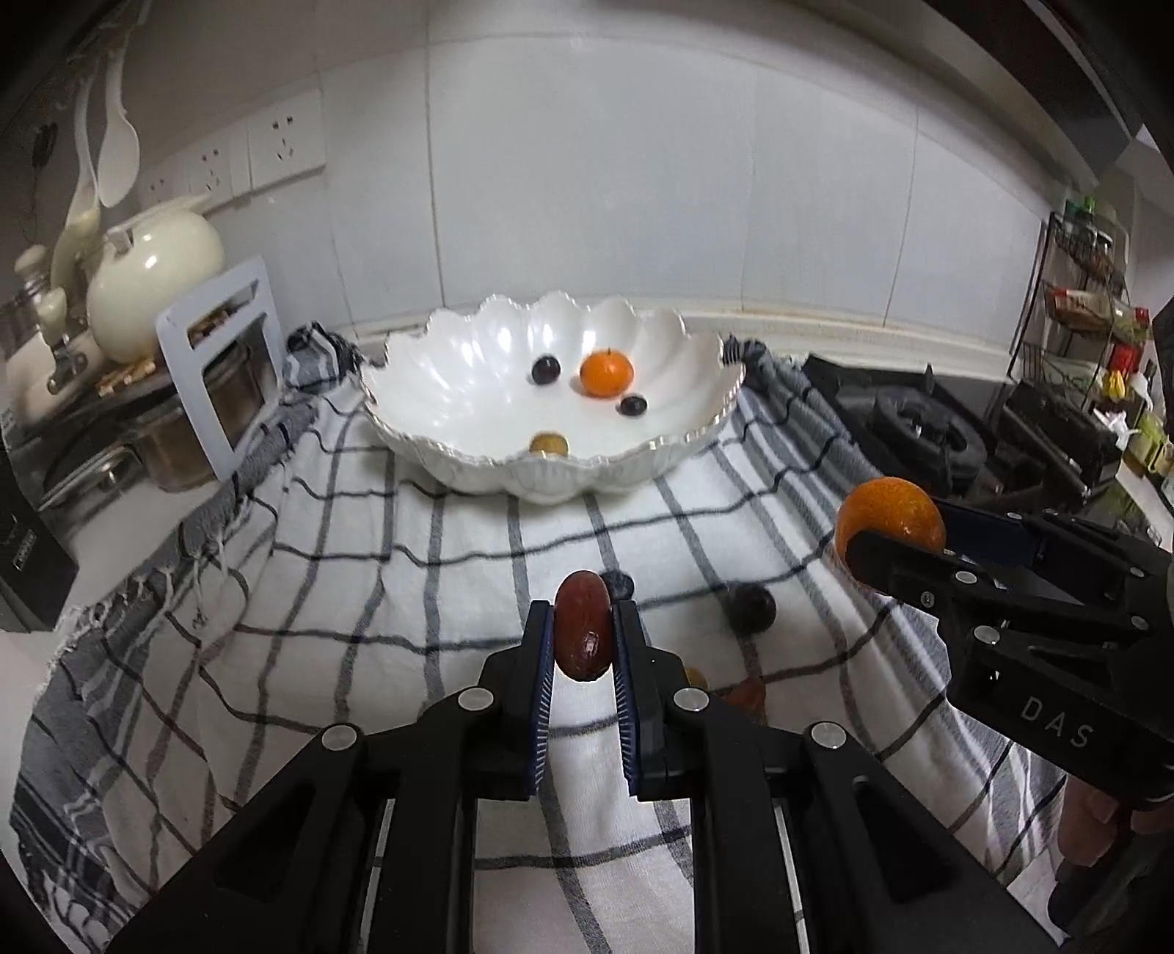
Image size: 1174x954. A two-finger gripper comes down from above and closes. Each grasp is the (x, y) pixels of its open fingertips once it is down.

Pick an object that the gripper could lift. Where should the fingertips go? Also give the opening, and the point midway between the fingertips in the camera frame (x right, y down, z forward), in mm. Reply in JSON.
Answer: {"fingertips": [[710, 595], [787, 633]], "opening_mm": 48, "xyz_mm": [90, 62, 225]}

